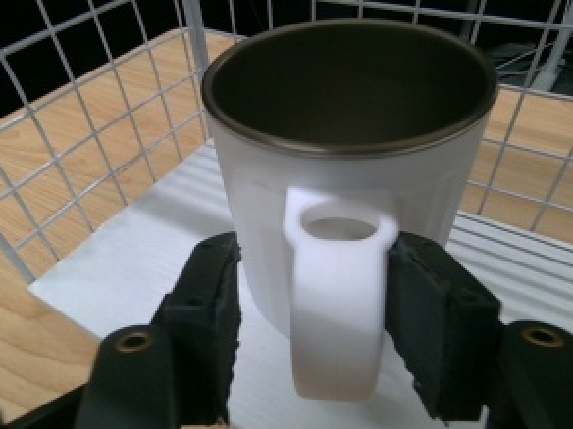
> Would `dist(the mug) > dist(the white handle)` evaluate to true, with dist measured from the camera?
yes
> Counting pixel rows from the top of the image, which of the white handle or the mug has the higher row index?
the white handle
